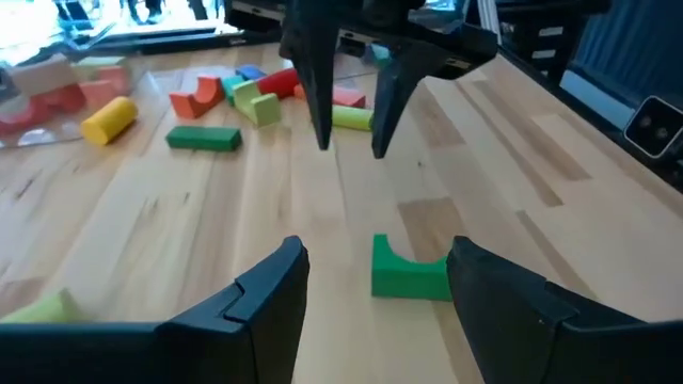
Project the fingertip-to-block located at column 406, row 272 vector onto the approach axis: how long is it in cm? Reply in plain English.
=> The block located at column 406, row 272: 8.0 cm.
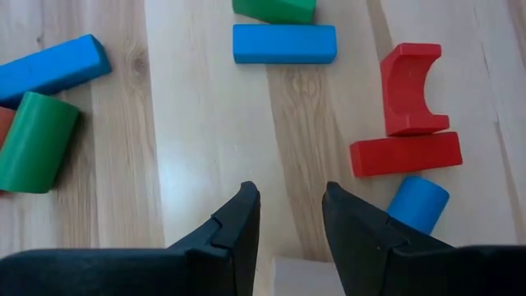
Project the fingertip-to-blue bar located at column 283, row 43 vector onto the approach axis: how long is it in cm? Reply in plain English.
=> The blue bar located at column 283, row 43: 11.1 cm.
